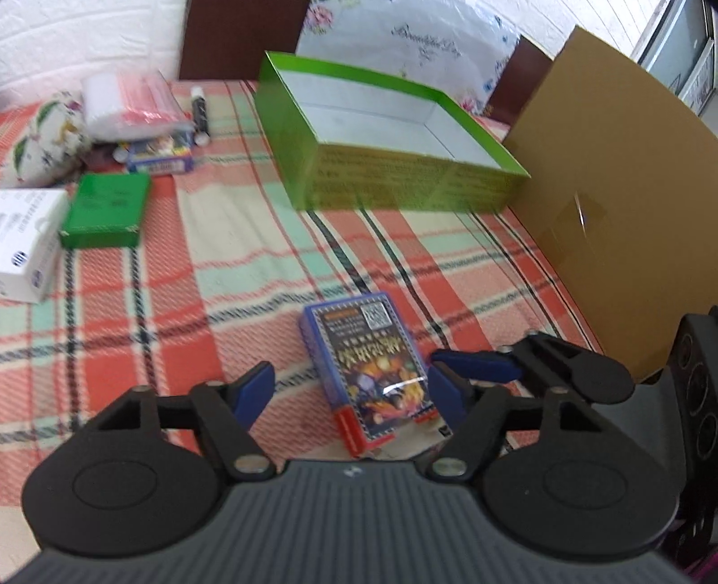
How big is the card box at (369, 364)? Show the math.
Actual size: about 8.1 cm
Opposite edges: (343, 298), (396, 432)
Size in the image = sqrt((396 - 343)^2 + (432 - 298)^2) = 144 px
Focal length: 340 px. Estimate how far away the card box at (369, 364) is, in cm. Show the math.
Distance from the camera = focal length * actual size / size in the image = 340 * 8.1 / 144 = 19.1 cm
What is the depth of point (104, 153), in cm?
21.1
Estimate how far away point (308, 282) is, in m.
0.221
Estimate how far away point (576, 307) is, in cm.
33.0
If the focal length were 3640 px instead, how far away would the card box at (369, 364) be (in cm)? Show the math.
Distance from the camera = focal length * actual size / size in the image = 3640 * 8.1 / 144 = 204.8 cm
